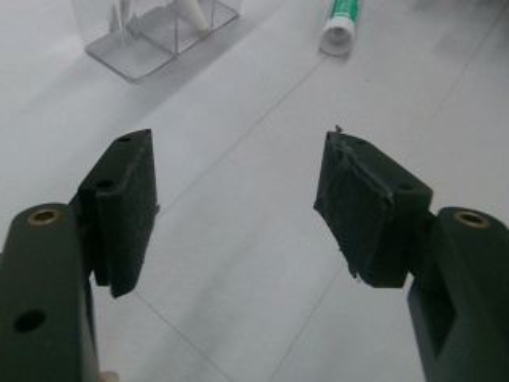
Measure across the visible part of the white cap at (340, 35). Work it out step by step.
Real size ~ 2.4 cm
Endpoints: (323, 31), (354, 39)
Size in the image = sqrt((354 - 323)**2 + (39 - 31)**2) = 32 px
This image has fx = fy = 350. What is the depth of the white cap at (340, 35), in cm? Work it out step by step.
Distance from the camera = focal length * real size / size in the image = 350 * 2.4 / 32 = 26.2 cm
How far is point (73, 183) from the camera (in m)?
0.197
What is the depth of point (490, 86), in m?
0.271
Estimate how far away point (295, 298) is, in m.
0.170
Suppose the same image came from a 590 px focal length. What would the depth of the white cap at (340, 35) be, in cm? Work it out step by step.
Distance from the camera = focal length * real size / size in the image = 590 * 2.4 / 32 = 44.2 cm
